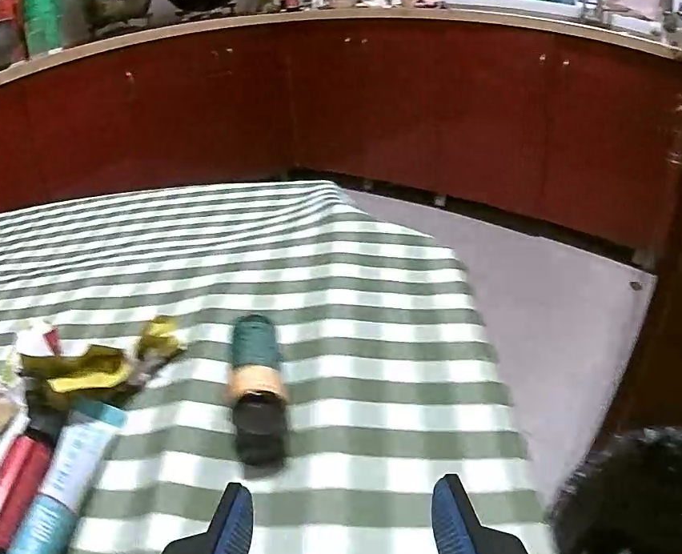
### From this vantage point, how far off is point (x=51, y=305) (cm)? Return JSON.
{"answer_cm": 29.3}

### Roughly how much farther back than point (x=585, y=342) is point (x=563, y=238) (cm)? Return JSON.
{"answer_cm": 49.3}

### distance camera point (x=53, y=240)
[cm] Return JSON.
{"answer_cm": 43.5}

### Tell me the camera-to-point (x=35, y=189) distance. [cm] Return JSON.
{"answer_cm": 120.8}

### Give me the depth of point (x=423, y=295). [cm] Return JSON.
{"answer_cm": 27.0}

